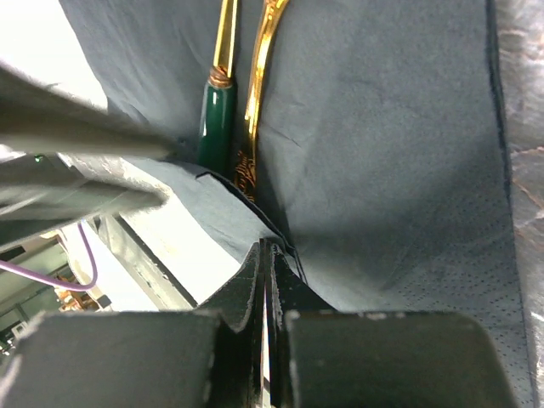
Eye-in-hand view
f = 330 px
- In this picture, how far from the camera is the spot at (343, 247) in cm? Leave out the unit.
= 12.1
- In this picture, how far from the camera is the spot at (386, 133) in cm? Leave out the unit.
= 8.9
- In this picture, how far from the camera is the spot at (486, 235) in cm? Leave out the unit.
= 8.4
